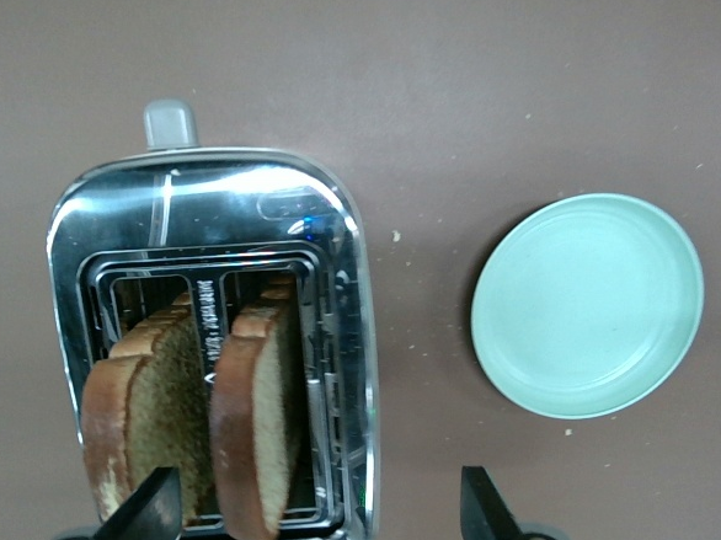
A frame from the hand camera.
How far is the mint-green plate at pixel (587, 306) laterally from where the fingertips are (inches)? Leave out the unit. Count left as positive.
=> -8.6
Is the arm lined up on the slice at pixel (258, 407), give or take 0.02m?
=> no
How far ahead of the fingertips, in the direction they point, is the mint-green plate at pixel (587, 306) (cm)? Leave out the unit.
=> 25.9
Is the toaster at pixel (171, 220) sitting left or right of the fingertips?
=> left
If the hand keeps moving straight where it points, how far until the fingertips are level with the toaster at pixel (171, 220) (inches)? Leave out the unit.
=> 2.3
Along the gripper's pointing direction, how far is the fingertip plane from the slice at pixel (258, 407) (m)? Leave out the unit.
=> 0.043
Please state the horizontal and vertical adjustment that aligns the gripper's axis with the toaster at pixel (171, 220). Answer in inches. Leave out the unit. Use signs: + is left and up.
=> (2.8, 3.6)
